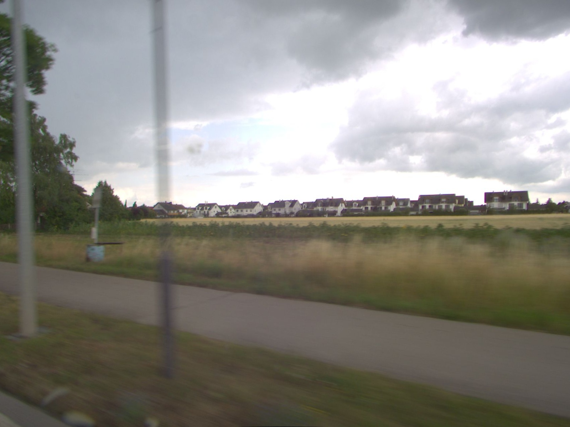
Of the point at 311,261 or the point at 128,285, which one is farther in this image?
the point at 128,285

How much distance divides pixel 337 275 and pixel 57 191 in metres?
49.1

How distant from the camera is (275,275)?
812 centimetres

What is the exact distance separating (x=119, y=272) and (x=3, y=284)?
108 inches

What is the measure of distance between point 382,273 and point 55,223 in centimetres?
5288

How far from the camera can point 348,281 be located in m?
7.19

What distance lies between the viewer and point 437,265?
6709 millimetres

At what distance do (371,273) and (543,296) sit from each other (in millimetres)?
2766

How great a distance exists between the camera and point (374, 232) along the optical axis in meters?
24.9

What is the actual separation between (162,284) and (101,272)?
338cm

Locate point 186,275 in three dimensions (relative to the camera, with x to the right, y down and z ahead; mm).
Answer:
(-2654, 1598, 9310)

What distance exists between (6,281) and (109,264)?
2713mm

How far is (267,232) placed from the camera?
98.2 ft

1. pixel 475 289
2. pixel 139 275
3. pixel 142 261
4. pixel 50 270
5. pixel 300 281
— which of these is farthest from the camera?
pixel 50 270

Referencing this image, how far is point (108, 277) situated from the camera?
32.7ft

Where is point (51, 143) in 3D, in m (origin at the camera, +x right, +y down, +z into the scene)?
(-30.44, -8.71, 45.29)

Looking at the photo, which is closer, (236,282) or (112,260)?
(236,282)

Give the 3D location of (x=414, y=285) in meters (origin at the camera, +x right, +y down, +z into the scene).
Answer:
(2.49, 1.33, 6.76)

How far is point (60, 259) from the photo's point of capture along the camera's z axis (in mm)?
13112

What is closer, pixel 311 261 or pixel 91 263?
pixel 311 261

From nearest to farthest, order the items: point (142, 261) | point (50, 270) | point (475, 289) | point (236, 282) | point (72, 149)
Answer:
1. point (475, 289)
2. point (236, 282)
3. point (142, 261)
4. point (50, 270)
5. point (72, 149)

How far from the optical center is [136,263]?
1069 centimetres

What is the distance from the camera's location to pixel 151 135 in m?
2.96
